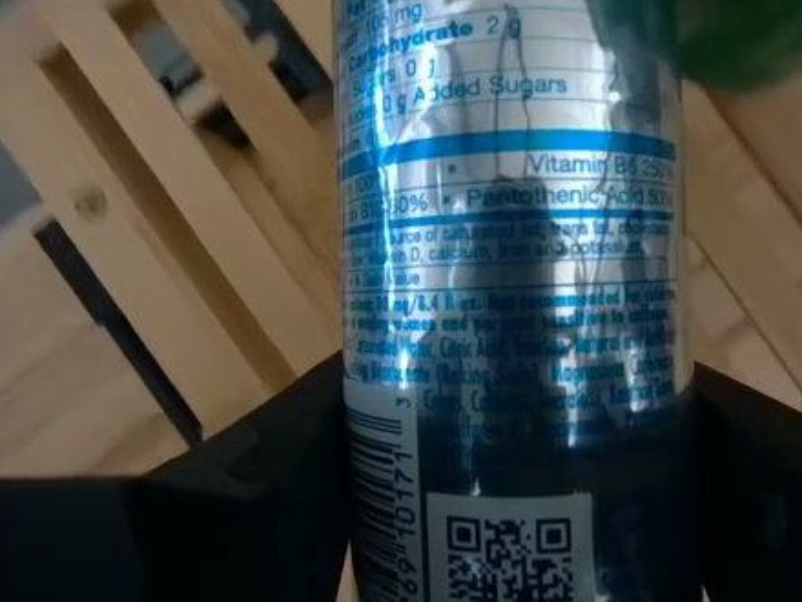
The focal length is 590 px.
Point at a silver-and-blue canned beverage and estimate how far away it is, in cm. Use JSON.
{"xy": [502, 219], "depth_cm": 6.8}
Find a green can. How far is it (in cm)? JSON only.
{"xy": [757, 19], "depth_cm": 11.0}
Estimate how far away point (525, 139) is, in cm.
6.9
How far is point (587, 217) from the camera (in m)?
0.069
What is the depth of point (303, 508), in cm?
6.6
